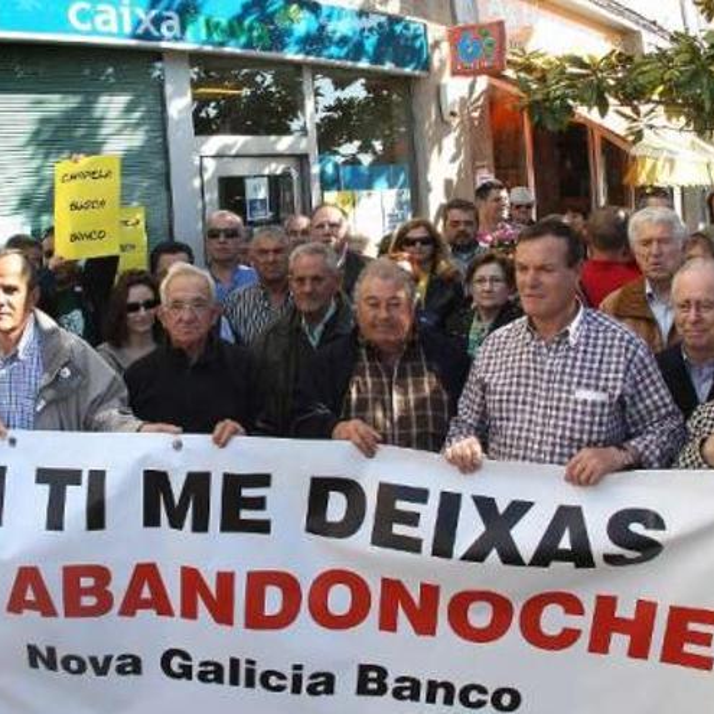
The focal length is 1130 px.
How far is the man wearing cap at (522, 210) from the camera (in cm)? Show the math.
Edge pixels: (520, 185), (520, 229)
Actual size: about 34.1 cm
Apparent size = 229 - 185 = 44 px
Distance = focal length * actual size / apparent size = 1130 * 34.1 / 44 = 875.8 cm
